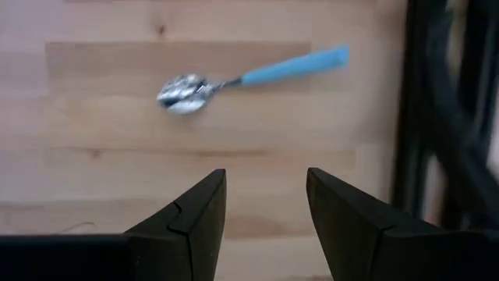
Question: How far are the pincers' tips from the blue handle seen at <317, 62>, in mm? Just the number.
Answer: 156

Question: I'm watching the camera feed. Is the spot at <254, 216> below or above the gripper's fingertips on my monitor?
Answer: below

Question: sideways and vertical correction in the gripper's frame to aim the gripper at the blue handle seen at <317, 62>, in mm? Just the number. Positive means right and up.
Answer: [52, 41]

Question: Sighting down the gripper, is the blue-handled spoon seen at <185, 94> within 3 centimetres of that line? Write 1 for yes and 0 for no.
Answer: 0

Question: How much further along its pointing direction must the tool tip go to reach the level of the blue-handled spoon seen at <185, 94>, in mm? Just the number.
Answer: 130

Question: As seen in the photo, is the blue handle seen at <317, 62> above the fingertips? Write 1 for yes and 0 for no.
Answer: 1

